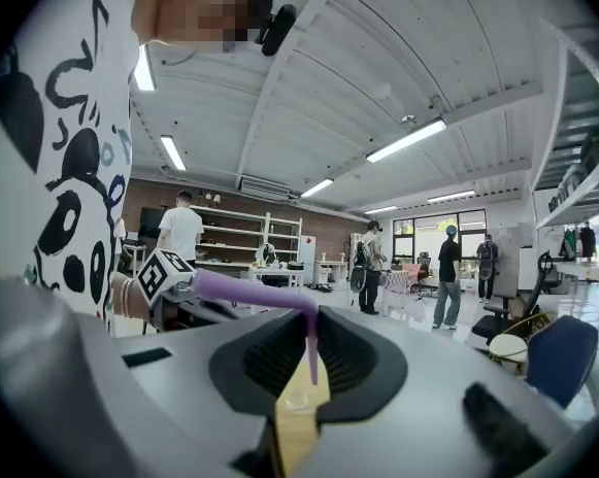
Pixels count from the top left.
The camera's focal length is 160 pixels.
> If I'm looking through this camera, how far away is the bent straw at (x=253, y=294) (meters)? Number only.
0.09
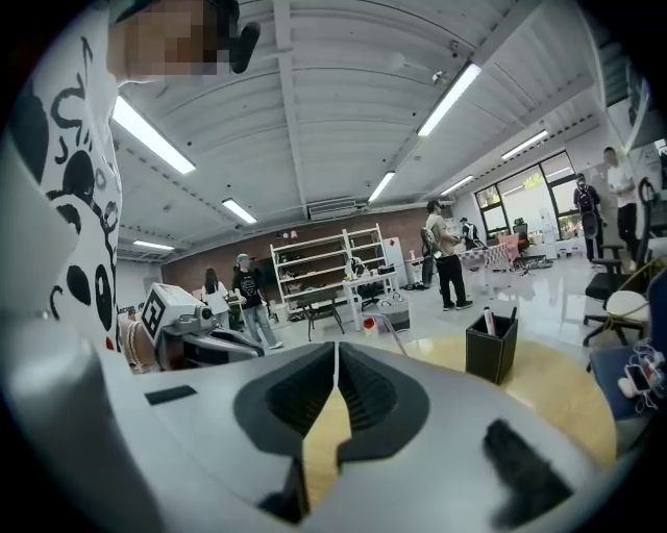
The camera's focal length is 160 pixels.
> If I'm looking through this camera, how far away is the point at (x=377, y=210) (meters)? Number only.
4.51
